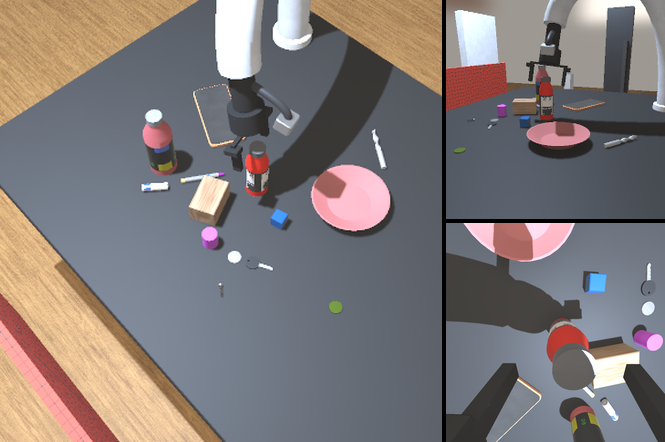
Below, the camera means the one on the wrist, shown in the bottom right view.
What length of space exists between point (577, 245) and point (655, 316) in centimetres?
18.4

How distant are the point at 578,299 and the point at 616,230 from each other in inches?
4.55

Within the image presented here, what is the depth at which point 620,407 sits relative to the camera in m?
0.24

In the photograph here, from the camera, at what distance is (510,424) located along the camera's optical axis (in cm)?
23.1

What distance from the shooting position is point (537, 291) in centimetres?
18.3

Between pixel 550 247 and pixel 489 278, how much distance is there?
3.95 inches

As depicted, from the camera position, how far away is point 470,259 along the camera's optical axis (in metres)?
0.17

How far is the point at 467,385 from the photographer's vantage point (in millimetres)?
220

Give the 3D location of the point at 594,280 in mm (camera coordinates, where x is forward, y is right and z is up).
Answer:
(157, 57, 74)

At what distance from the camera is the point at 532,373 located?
0.22 metres

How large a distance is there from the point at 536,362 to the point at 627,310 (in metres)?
0.19

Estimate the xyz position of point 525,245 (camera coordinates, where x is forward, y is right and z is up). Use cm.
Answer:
(16.3, -4.1, 12.1)

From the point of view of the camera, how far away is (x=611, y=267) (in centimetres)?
17.4

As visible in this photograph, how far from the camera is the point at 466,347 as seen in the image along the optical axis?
0.20 m

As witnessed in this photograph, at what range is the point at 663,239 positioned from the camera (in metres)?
0.16

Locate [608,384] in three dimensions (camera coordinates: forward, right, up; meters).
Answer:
(0.174, 0.086, -0.084)

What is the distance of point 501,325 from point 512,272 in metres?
0.08

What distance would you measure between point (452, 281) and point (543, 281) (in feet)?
0.42
